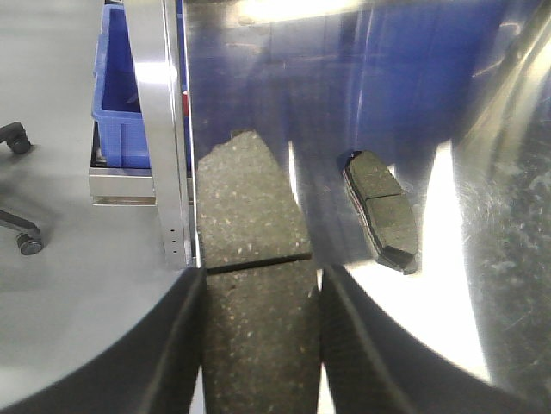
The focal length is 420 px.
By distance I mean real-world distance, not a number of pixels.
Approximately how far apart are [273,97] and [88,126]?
1.079 m

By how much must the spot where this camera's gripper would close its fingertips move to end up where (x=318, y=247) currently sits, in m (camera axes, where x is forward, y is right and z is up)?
(0.197, 0.039, -0.014)

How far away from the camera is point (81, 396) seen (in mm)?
73

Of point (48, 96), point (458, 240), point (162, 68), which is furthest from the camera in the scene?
point (48, 96)

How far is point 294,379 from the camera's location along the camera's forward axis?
112 mm

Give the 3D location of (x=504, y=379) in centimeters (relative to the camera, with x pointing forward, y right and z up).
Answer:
(27.5, 15.4, -12.3)

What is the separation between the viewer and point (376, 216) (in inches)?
12.88

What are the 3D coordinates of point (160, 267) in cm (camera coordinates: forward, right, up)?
(114.7, -28.2, -21.5)

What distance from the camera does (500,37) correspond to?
1.678 feet

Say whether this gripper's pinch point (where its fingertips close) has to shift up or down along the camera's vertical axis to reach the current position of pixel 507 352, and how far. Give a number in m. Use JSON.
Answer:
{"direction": "down", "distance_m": 0.080}

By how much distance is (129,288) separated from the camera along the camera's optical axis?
3.627ft

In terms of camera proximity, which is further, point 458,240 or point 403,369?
point 458,240

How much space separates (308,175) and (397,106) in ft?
0.437

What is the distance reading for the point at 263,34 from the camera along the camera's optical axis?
467mm

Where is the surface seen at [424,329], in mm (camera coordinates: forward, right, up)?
(289, 108, -96)

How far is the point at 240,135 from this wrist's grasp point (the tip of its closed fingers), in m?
0.057

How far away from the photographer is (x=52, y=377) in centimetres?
95.8

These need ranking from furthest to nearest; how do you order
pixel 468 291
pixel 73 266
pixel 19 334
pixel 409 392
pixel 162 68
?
pixel 73 266 → pixel 19 334 → pixel 162 68 → pixel 468 291 → pixel 409 392

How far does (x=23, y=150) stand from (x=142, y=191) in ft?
1.805

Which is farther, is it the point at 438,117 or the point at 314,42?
the point at 314,42

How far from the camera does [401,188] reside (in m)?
0.344

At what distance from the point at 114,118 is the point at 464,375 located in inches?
30.40

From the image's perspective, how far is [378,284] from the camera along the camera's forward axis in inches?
12.01

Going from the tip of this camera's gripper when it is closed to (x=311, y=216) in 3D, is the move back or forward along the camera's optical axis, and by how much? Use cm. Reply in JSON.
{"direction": "forward", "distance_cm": 21.3}

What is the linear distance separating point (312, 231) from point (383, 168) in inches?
3.35

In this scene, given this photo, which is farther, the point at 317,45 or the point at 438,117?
the point at 317,45
